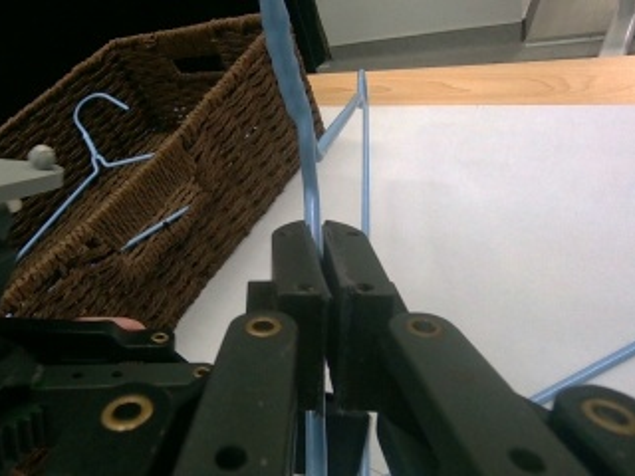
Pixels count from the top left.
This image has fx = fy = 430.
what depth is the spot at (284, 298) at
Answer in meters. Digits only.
0.078

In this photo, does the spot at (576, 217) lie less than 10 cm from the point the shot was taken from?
no

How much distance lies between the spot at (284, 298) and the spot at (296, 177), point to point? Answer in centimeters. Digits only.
31.6

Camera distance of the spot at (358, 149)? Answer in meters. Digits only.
0.387

